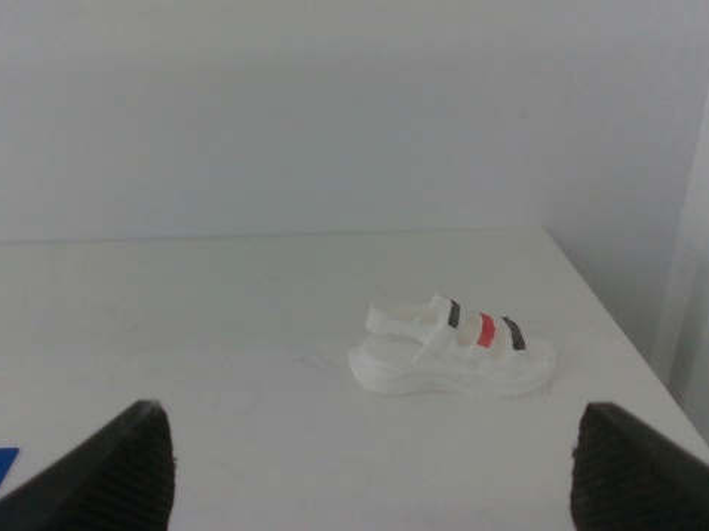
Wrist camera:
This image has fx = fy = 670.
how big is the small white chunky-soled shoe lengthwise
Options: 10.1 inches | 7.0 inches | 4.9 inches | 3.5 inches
4.9 inches
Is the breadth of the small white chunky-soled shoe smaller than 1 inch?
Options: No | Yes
No
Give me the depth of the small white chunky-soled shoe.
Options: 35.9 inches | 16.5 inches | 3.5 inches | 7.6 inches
16.5 inches
